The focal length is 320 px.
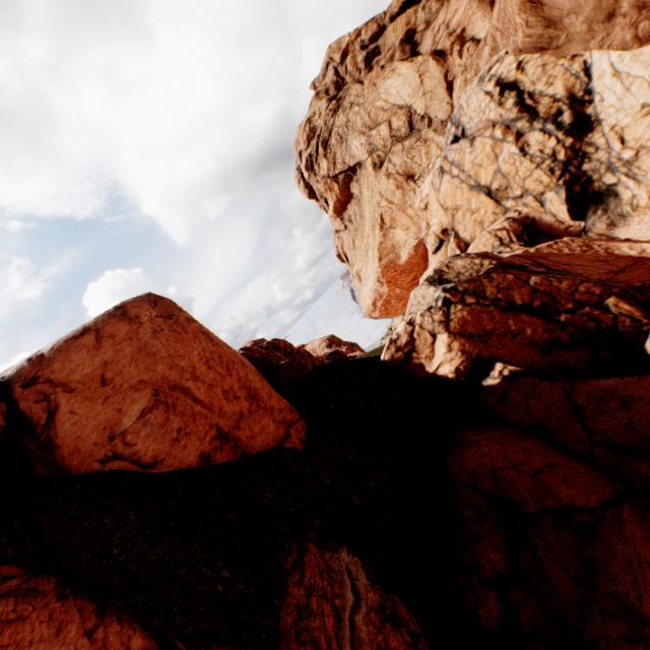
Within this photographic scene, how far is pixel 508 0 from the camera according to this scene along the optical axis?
47.5 ft

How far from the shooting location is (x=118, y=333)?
22.2ft

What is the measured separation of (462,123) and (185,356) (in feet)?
62.6

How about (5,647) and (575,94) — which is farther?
(575,94)

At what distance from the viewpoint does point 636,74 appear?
39.5 ft

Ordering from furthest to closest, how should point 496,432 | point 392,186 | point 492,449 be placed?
point 392,186 → point 496,432 → point 492,449

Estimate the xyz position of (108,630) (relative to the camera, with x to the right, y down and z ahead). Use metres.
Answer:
(-2.82, 3.97, 4.23)

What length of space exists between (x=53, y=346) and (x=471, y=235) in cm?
1905

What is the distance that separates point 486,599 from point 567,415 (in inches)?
143

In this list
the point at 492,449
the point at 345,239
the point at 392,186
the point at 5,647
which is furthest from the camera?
the point at 345,239

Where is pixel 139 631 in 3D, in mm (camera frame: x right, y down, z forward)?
(-2459, 4063, 4312)

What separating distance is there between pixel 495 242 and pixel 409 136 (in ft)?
57.5

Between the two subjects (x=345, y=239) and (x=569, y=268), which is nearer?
(x=569, y=268)

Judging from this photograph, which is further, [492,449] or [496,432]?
[496,432]

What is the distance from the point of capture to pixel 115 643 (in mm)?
4156

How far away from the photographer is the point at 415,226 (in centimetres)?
2678

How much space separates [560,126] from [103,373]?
60.8ft

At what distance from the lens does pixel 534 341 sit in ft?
27.7

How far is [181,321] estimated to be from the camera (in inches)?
292

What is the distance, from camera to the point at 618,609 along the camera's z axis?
12.8 feet

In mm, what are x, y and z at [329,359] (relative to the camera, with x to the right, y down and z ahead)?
(180, 1338, 12781)

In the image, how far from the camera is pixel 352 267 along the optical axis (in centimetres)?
3625

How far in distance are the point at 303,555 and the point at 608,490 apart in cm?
499
